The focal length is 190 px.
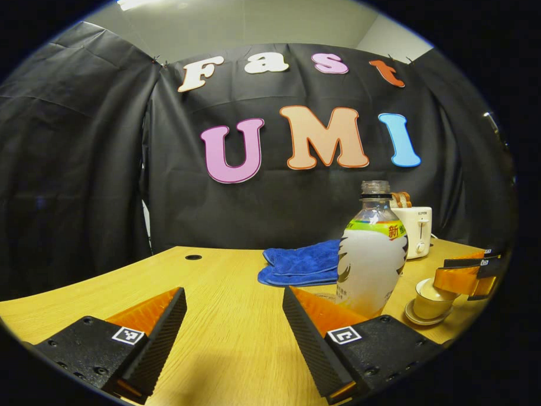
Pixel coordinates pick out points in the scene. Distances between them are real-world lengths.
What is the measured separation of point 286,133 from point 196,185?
45.9 cm

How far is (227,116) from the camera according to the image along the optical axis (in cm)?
78.0

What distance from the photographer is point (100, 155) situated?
52.1cm

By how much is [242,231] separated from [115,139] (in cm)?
74.1

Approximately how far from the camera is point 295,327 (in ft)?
0.345

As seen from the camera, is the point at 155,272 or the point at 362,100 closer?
the point at 155,272

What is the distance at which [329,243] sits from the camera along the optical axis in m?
0.600

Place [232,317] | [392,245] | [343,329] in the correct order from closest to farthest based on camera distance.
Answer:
[343,329] < [392,245] < [232,317]

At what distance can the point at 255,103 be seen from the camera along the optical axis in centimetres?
76.9

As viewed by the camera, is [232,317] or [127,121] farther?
[127,121]

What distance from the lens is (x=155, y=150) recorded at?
67.8 cm

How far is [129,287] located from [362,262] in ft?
1.394

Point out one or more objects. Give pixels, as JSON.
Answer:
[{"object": "cream teacup", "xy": [429, 293]}]

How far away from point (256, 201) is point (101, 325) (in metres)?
0.707

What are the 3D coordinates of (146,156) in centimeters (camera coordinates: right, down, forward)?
(-53.8, -24.1, 68.1)

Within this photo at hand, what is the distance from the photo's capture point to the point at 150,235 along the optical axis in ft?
2.175

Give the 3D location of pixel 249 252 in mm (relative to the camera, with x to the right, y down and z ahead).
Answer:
(-70, 200, 645)

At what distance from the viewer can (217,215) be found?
0.753 m
